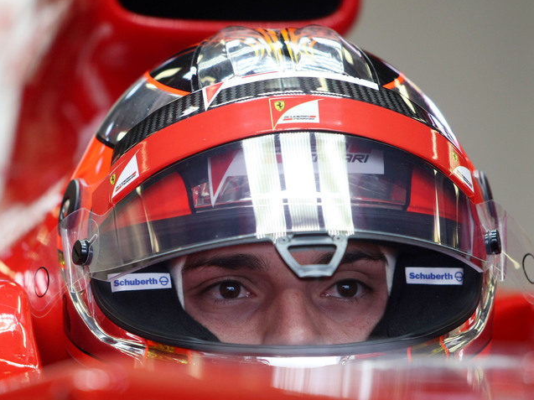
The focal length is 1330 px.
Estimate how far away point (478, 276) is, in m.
0.810
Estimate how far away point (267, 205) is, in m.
0.749
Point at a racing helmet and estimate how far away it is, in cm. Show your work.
Pixel: (280, 210)
Edges: (65, 200), (511, 223)
Apparent size = sqrt((511 - 65)^2 + (223 - 200)^2) = 447 px
Actual size: about 26.5 cm
Distance = focal length * actual size / apparent size = 1330 * 26.5 / 447 = 78.8 cm
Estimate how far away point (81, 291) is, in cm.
80.5
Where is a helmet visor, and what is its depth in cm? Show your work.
Pixel: (285, 202)
Edges: (70, 219), (463, 192)
Apparent size = sqrt((463 - 70)^2 + (219 - 192)^2) = 394 px
Actual size: about 22.6 cm
Distance = focal length * actual size / apparent size = 1330 * 22.6 / 394 = 76.3 cm
